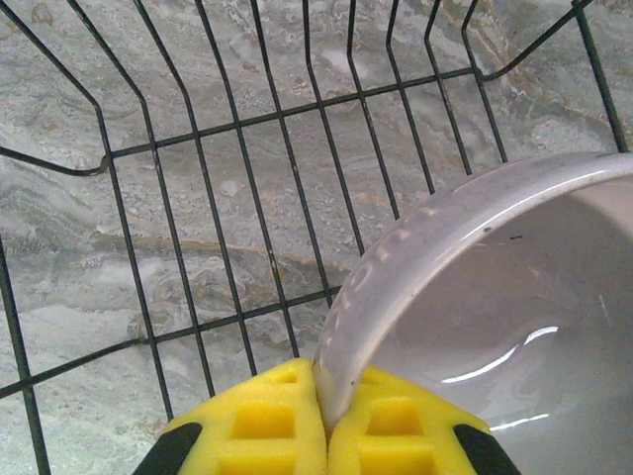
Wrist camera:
[request] how far apart the point at (418, 283) and the point at (525, 421)
A. 156 millimeters
B. 97 millimeters
C. 250 millimeters
D. 61 millimeters
[reply] B. 97 millimeters
[request] how far apart the point at (239, 394) and the point at (365, 71)
A. 239 millimeters
B. 123 millimeters
[reply] A. 239 millimeters
[request] how far apart the point at (60, 182) and the point at (489, 270)
A. 157 millimeters
B. 61 millimeters
C. 253 millimeters
D. 98 millimeters
[reply] C. 253 millimeters
[request] Is it the point at (60, 182) or the point at (418, 283) that's closer to the camera?
A. the point at (60, 182)
B. the point at (418, 283)
[reply] B. the point at (418, 283)
